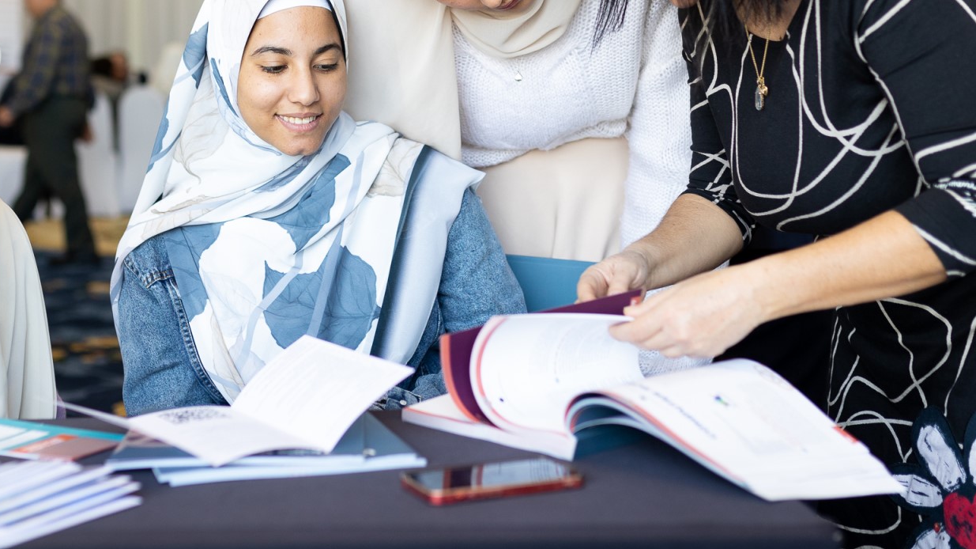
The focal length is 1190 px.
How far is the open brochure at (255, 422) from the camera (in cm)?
111.1
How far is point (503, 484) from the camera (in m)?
0.968
